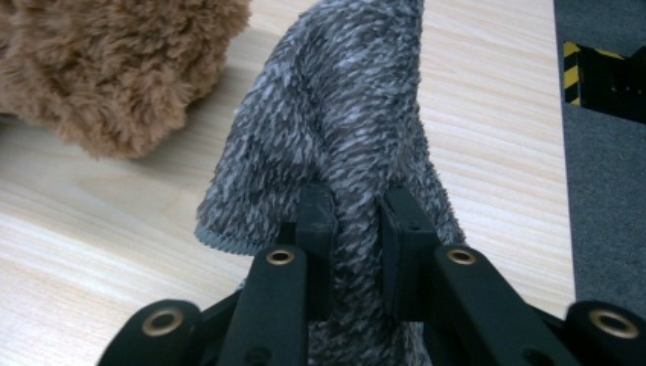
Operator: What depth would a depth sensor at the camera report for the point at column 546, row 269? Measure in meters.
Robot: 0.195 metres
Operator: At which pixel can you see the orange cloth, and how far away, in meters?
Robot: No orange cloth in view
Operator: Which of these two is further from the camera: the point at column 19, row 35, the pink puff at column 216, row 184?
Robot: Not visible
